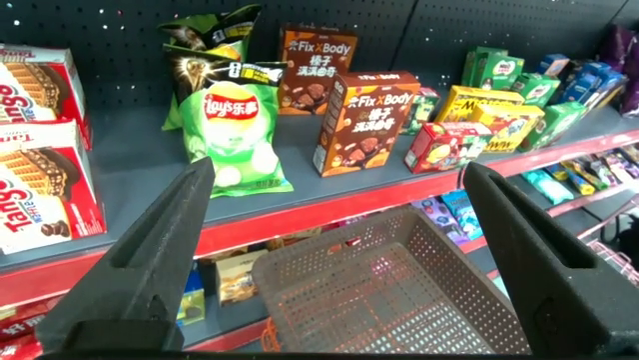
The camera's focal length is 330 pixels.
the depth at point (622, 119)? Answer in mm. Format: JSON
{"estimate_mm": 1105}
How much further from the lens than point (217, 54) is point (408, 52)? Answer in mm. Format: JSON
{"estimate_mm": 307}
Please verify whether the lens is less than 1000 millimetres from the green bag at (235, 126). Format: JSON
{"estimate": true}
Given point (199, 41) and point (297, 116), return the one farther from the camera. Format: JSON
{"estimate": "point (297, 116)"}
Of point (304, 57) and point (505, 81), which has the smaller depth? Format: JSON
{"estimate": "point (304, 57)"}
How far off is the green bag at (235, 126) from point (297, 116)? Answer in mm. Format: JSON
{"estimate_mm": 247}
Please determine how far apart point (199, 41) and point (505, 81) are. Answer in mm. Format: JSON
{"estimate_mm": 785}
